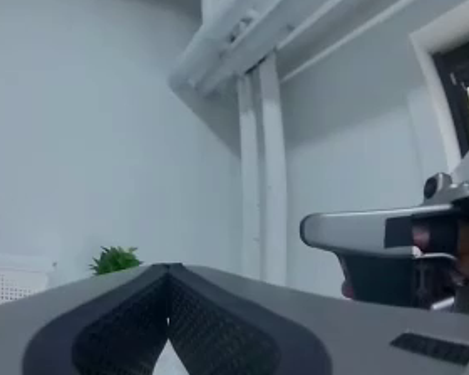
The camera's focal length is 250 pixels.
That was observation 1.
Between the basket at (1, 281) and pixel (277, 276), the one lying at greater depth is pixel (277, 276).
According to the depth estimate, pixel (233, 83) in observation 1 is 1.628 metres from the camera.
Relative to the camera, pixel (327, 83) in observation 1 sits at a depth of 1.194 metres.
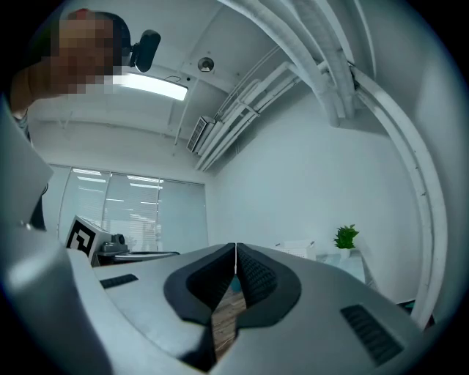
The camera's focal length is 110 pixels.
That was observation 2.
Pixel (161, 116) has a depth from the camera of 1.957 metres.
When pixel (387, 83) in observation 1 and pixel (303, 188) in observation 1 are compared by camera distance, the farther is pixel (303, 188) in observation 1.
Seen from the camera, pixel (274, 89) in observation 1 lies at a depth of 1.206 metres.
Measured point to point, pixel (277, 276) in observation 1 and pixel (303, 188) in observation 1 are 0.447 metres apart.
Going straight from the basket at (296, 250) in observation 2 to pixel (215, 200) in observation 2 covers 2.323 metres.
